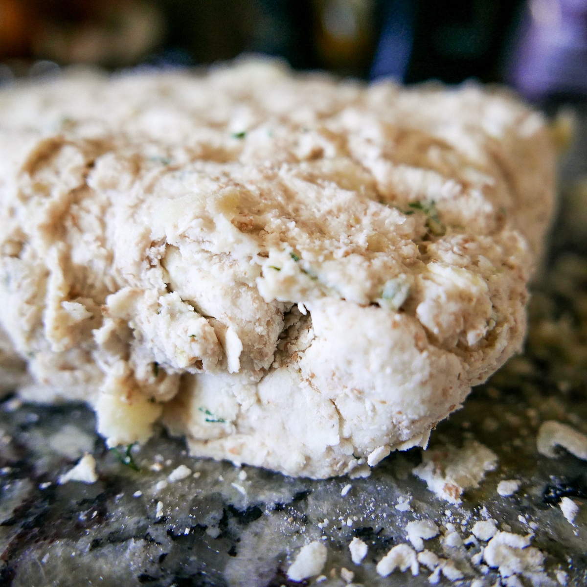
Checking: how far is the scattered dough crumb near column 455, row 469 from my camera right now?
approximately 16.7 centimeters
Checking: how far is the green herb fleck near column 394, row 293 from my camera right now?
approximately 14.6 centimeters
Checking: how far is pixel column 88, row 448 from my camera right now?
approximately 17.8 centimeters
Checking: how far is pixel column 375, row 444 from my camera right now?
approximately 15.6 centimeters
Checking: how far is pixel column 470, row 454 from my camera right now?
approximately 17.1 centimeters
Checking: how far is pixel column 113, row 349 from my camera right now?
approximately 16.7 centimeters
